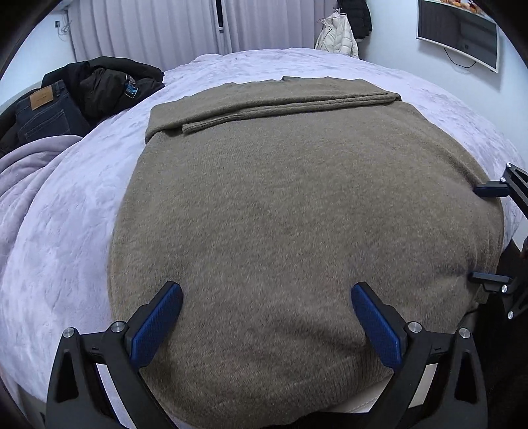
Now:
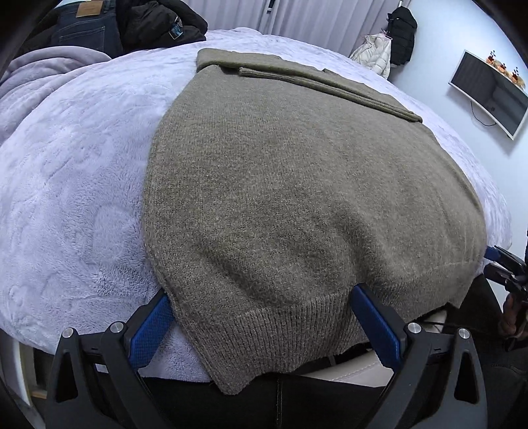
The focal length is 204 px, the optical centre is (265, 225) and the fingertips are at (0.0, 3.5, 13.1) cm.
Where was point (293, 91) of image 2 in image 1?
[241, 131]
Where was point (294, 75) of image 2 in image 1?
[240, 109]
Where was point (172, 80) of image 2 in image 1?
[121, 171]
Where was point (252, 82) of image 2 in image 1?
[198, 138]
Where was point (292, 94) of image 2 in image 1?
[240, 136]
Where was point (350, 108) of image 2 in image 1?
[310, 124]
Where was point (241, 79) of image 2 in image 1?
[186, 140]
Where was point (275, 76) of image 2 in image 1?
[220, 120]
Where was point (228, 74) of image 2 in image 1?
[174, 136]
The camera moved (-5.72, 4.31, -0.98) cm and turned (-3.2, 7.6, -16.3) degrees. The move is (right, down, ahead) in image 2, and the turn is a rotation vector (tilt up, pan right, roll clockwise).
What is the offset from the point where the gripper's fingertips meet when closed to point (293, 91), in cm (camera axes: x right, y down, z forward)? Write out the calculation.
In image 1: (241, 131)
Lens distortion: too large to triangulate
Depth ≈ 19.7 cm
Right of the camera ≈ 3.2 cm
Down from the camera ≈ -15.5 cm
From the fingertips = (right, down, depth) − fingertips = (3.2, -15.5, 19.7) − (0.0, 3.5, 13.1) = (3.2, -19.0, 6.6) cm
Would the fingertips close on that exact spot? no
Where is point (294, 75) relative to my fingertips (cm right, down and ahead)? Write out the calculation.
In image 1: (240, 109)
Lens distortion: too large to triangulate
Depth ≈ 22.8 cm
Right of the camera ≈ 4.1 cm
Down from the camera ≈ -21.1 cm
From the fingertips = (right, down, depth) − fingertips = (4.1, -21.1, 22.8) − (0.0, 3.5, 13.1) = (4.1, -24.6, 9.7) cm
Would the fingertips close on that exact spot? no
